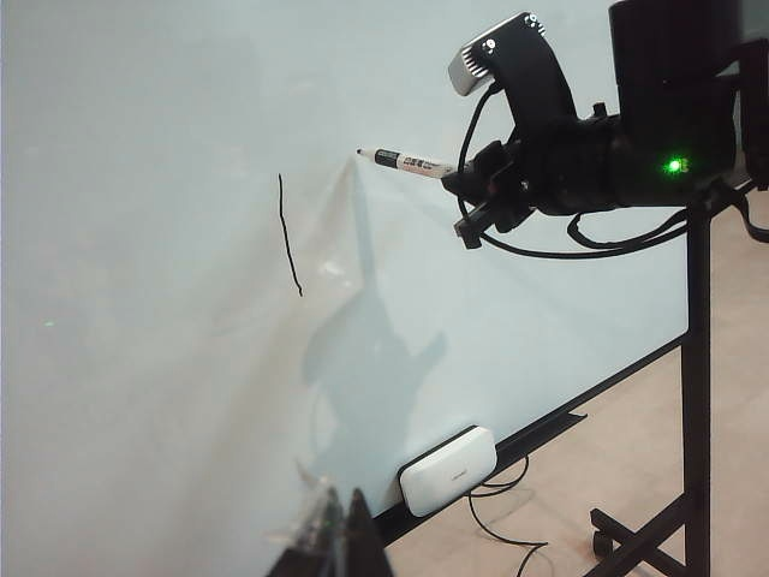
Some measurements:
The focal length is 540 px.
Question for the scene: gripper goes 94 cm ahead in its facing direction — is the marker pen still beyond it? (yes/no)
no
How far do I shift left or right to line up with the marker pen (cm)? No need to be exact. Use a full sentence.
The sideways correction needed to align the end effector with the marker pen is 4 cm right.
